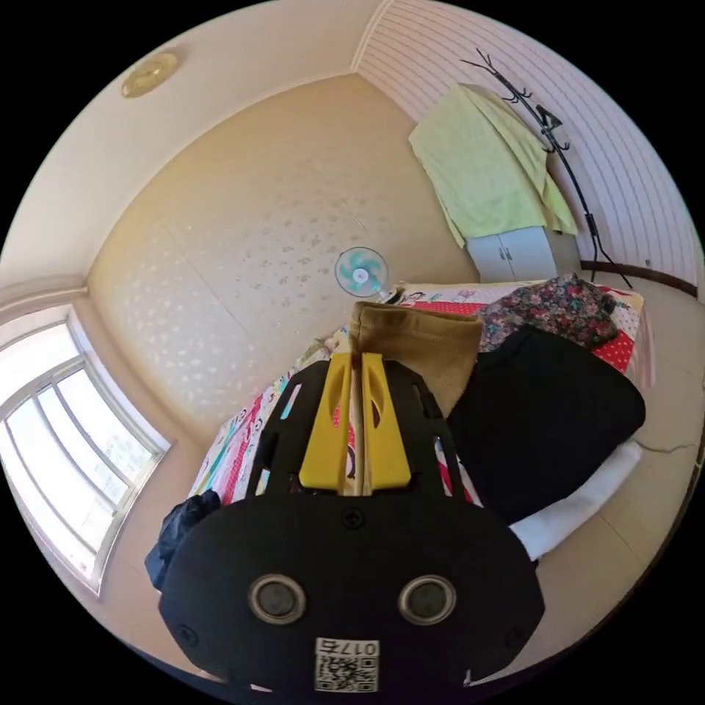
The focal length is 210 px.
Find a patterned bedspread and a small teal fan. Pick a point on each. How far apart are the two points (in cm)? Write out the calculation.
Patterned bedspread: pixel (226, 468), depth ≈ 98.8 cm
Small teal fan: pixel (363, 272), depth ≈ 134.1 cm
Gap in the image plane ≈ 148.9 cm
Depth gap = 134.1 - 98.8 = 35.3 cm
Total distance = √(gap in the image plane² + depth gap²) = √(148.9² + 35.3²) = 153.0 cm
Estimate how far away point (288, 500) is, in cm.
4.8
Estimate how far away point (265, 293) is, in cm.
153.2
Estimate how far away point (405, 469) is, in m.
0.06
